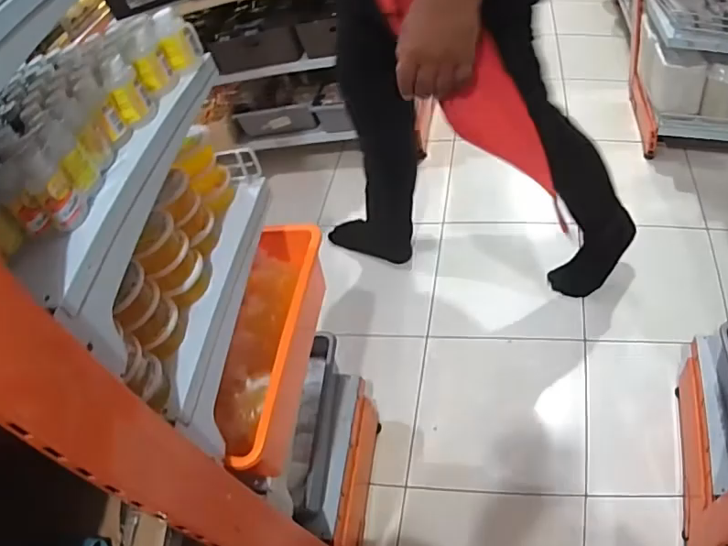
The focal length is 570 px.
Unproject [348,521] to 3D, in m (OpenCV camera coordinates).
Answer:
(-0.038, 0.499, 1.058)

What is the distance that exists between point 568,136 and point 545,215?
1.774 feet

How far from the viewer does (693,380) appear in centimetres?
102.9

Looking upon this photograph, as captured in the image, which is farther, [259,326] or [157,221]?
[259,326]

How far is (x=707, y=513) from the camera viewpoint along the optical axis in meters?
0.833

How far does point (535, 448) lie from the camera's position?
118.1 cm

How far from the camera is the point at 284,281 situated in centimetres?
90.1

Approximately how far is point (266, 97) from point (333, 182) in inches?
15.50

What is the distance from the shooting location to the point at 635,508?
0.997 m

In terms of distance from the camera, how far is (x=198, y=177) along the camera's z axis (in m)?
0.693

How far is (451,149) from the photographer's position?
6.090 ft

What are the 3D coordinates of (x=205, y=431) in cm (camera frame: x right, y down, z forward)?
(-18.5, 17.8, 61.4)

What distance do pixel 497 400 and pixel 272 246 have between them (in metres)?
0.692

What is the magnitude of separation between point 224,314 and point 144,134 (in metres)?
0.240

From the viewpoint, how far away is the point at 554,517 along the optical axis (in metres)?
1.066

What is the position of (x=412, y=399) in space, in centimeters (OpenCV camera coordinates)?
(11.8, 30.7, 134.1)

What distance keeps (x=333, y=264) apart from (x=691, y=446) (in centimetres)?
110.2

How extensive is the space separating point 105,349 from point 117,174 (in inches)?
6.67

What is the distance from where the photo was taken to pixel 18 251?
46.8 cm
